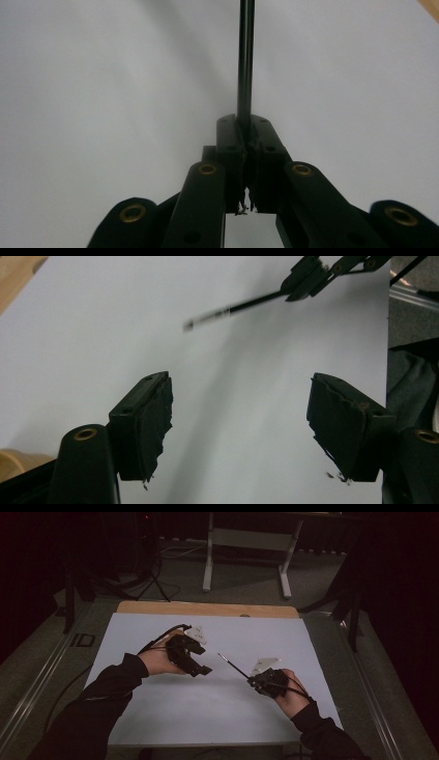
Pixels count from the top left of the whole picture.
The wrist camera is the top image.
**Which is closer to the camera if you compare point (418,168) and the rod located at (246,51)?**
rod located at (246,51)

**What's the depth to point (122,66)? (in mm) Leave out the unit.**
191

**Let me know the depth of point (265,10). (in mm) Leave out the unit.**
239

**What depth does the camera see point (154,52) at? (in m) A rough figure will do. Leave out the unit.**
0.20

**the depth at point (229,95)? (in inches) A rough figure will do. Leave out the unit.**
8

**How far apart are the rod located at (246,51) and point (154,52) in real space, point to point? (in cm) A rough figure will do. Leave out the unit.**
13

